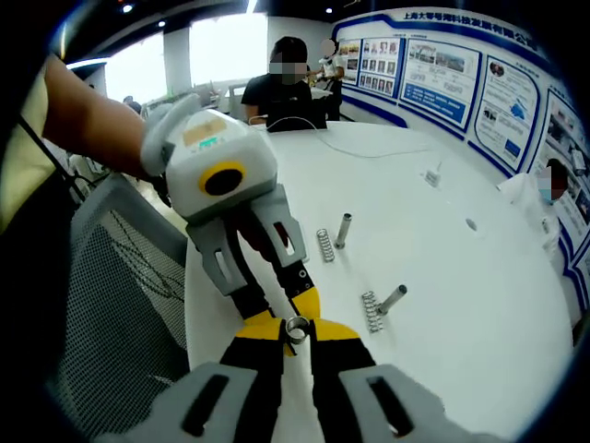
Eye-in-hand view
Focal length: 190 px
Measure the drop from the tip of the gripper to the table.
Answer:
89 mm
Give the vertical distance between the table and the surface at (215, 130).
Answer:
192 mm
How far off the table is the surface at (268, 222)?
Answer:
119 mm
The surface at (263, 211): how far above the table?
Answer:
124 mm
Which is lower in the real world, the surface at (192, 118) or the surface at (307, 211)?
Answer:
The surface at (307, 211)
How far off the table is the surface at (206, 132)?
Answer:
191 mm
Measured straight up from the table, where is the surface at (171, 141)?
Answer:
191 mm
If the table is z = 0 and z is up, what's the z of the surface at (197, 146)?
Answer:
187 mm
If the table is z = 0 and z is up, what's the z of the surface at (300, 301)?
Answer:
84 mm
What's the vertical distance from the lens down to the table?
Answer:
222 mm
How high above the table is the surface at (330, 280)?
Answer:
0 mm
